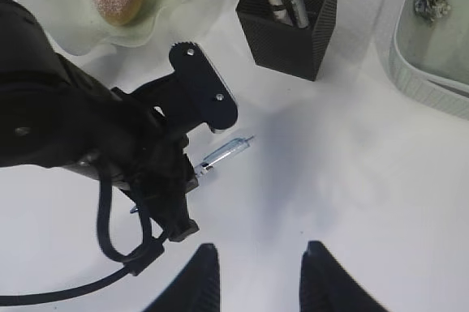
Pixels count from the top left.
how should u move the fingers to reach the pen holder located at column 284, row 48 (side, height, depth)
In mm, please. Right by 32 millimetres, then up by 21 millimetres, then forward by 297 millimetres
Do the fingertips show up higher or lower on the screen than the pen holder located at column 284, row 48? Lower
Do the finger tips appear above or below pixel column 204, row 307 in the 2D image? Above
